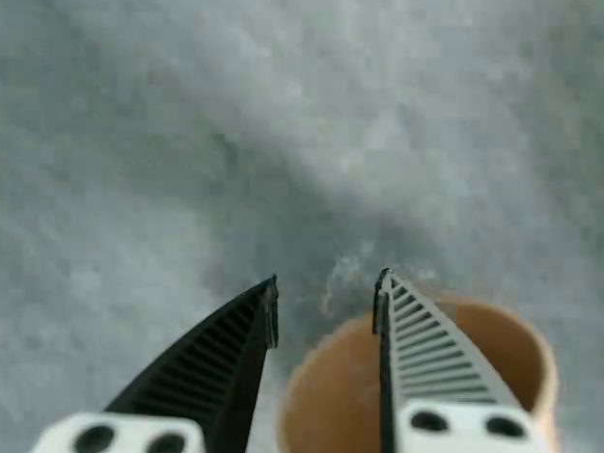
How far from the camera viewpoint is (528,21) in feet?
0.47

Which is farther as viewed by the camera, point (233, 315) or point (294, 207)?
point (294, 207)

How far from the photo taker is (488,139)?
0.15m

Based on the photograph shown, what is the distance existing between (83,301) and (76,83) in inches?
3.13

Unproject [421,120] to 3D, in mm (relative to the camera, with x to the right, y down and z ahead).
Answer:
(41, -36, 148)

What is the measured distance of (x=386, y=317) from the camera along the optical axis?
0.11m

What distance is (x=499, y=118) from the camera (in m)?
0.15

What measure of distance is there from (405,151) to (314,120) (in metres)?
0.03

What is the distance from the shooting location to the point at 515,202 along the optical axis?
149mm

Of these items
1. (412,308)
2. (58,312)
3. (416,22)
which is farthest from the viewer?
(58,312)

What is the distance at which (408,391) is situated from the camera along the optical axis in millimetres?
84

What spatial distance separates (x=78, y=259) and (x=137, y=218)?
28 mm

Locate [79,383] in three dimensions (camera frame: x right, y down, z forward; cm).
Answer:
(-8.6, 6.1, 17.0)

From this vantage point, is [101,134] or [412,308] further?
[101,134]

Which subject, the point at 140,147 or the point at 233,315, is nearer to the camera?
the point at 233,315

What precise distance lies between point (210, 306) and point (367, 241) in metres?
0.06

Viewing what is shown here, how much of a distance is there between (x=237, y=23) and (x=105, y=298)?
11.0 cm

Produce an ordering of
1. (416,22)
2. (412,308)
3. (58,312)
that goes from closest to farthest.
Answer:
(412,308)
(416,22)
(58,312)

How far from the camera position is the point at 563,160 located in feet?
0.48

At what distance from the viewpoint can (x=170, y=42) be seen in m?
0.15

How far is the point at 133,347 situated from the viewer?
167 millimetres

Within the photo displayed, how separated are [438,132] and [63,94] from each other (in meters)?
0.13

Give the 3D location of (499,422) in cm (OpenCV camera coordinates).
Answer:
(3.4, 3.4, 7.6)
